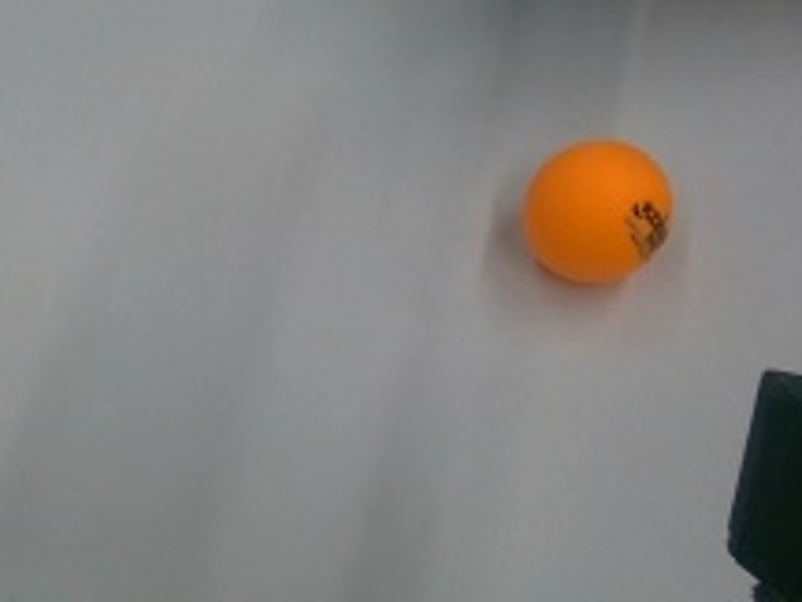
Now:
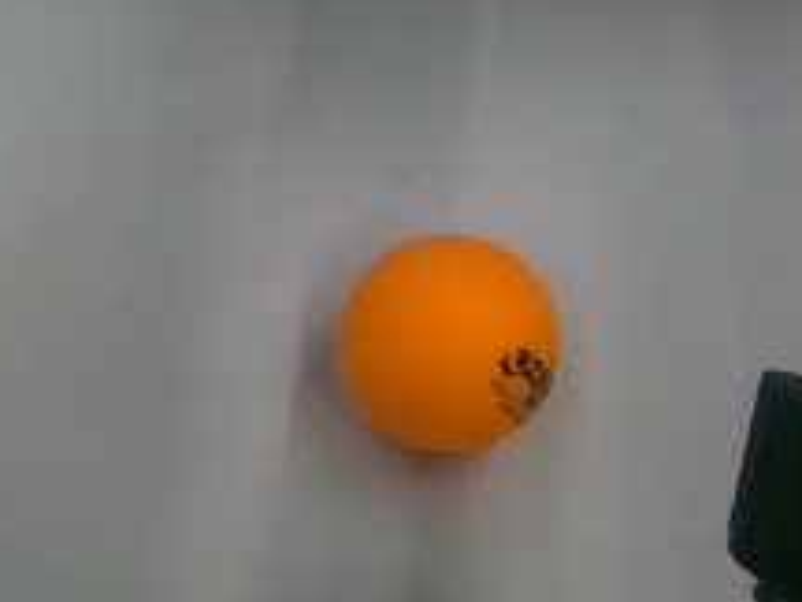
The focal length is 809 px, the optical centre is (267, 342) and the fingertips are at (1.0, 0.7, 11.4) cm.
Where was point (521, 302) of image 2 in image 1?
[648, 176]
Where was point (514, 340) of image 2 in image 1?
[641, 195]
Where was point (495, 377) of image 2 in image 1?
[628, 216]
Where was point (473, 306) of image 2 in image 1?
[615, 175]
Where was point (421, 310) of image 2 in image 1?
[581, 177]
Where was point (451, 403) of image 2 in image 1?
[596, 234]
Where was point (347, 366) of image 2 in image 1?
[526, 217]
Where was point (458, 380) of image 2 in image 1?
[602, 219]
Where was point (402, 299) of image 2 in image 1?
[568, 171]
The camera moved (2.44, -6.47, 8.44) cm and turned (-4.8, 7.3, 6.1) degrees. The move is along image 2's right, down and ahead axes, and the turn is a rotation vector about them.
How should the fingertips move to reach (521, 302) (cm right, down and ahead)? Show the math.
Match in image 1: (648, 176)
Lens distortion: small
Without the rotation = (648, 176) rotated by (4.8, -7.3, -6.1) degrees = (513, 80)
Shift in y = 80 - 302 = -222 px
Pixels from centre = 80 - 342 = -262 px
Depth = (focal length * move down - pixels from centre * move ahead) / shift = (809 * (-6.47) - (-262) * 8.44) / (-222) = (-5234.23 - (-2211.28)) / (-222) = -3022.95 / (-222) = 13.6 cm
Right of the camera = (x - centre x) * depth / focal length = (521 - 267) * 13.6 / 809 = 4.3 cm
Down from the camera = (y - centre y) * depth / focal length = (302 - 342) * 13.6 / 809 = -0.7 cm
Offset = (right, down, depth) - fingertips = (4.3, -0.7, 13.6) - (1.0, 0.7, 11.4) = (3.3, -1.4, 2.2) cm
Between the fingers? no
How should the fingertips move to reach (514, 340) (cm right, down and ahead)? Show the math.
Match in image 1: (641, 195)
Lens distortion: small
Without the rotation = (641, 195) rotated by (4.8, -7.3, -6.1) degrees = (508, 100)
Shift in y = 100 - 340 = -240 px
Pixels from centre = 100 - 342 = -242 px
Depth = (focal length * move down - pixels from centre * move ahead) / shift = (809 * (-6.47) - (-242) * 8.44) / (-240) = (-5234.23 - (-2042.48)) / (-240) = -3191.75 / (-240) = 13.3 cm
Right of the camera = (x - centre x) * depth / focal length = (514 - 267) * 13.3 / 809 = 4.1 cm
Down from the camera = (y - centre y) * depth / focal length = (340 - 342) * 13.3 / 809 = 0.0 cm
Offset = (right, down, depth) - fingertips = (4.1, 0.0, 13.3) - (1.0, 0.7, 11.4) = (3.1, -0.7, 1.9) cm
Between the fingers? no
